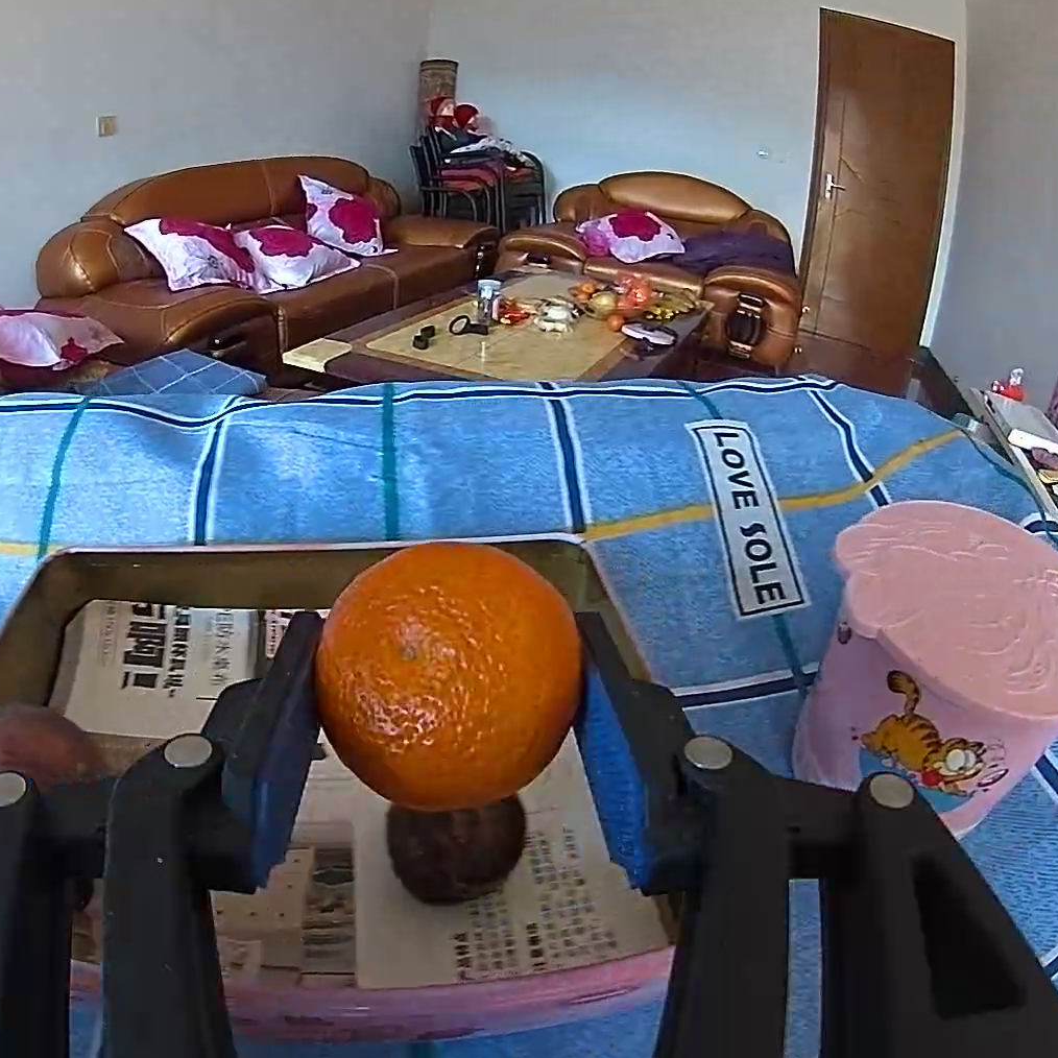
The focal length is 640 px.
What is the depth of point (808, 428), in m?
0.289
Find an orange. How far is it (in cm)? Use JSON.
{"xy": [448, 654], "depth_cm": 9.2}
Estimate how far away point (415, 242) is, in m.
3.101
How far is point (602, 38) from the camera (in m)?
3.306
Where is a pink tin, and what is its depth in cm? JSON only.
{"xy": [969, 645], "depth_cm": 11.9}
